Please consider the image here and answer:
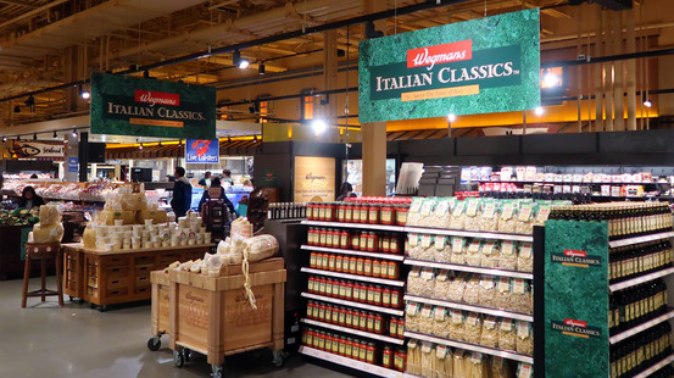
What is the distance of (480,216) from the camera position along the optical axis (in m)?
4.61

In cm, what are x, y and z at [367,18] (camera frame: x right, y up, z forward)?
(41, 225, 764)

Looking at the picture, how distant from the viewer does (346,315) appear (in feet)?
18.0

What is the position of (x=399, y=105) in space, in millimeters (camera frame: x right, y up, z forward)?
(589, 785, 5407)

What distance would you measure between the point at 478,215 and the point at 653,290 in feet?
4.79

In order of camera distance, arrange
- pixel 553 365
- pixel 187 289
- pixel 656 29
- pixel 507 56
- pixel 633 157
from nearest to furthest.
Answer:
pixel 553 365 < pixel 507 56 < pixel 187 289 < pixel 633 157 < pixel 656 29

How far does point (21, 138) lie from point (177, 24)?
984 centimetres

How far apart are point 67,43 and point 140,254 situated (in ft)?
27.3

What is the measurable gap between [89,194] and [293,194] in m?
4.69

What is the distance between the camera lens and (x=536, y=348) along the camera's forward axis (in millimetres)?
3906

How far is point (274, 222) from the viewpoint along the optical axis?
6020mm

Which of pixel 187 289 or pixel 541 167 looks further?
pixel 541 167

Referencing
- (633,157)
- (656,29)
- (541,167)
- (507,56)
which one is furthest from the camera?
(656,29)

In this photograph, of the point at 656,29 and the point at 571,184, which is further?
the point at 656,29

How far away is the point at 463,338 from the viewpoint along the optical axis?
4539 mm

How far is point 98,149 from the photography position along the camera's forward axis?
16518 millimetres

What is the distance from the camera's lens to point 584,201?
586 cm

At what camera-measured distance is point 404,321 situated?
502 cm

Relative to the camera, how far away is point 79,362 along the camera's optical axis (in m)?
5.65

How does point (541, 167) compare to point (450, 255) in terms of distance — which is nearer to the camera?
point (450, 255)

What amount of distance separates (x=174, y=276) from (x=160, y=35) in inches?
478

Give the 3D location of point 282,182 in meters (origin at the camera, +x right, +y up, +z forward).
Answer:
(-1.18, 0.14, 12.42)

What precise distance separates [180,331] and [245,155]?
12.8 m
